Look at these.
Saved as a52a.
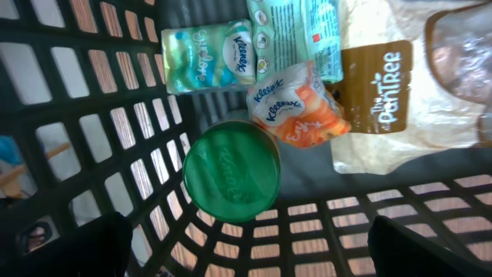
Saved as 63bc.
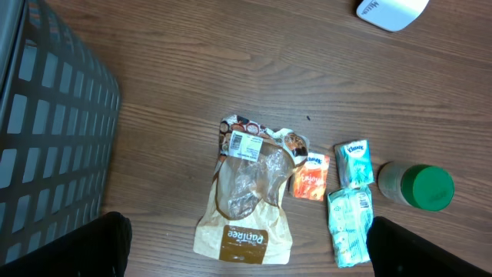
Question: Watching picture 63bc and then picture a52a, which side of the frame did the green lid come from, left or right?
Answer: Right

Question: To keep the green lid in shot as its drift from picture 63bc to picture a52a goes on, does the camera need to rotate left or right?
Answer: Left

